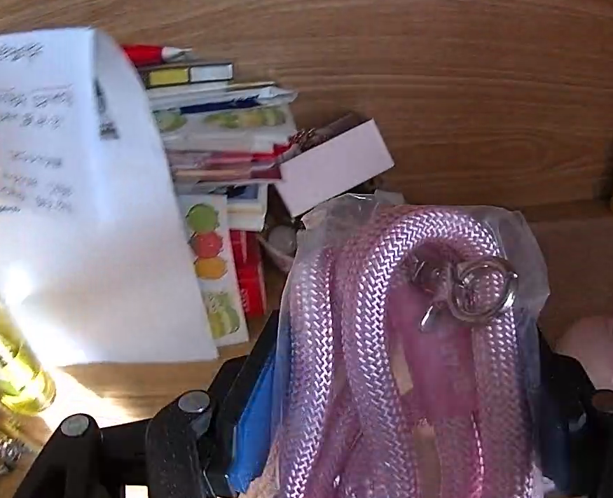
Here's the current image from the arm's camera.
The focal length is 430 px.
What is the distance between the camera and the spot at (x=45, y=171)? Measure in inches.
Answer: The camera is 5.1 in from the spot at (x=45, y=171).
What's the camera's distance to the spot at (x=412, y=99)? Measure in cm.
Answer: Approximately 30.4 cm.
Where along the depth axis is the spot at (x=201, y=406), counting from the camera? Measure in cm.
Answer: The camera is 8.1 cm from the spot at (x=201, y=406).
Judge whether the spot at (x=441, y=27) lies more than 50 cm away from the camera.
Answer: nope
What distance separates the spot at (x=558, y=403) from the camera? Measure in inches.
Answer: Around 2.8 in.
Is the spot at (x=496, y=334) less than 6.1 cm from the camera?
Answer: nope
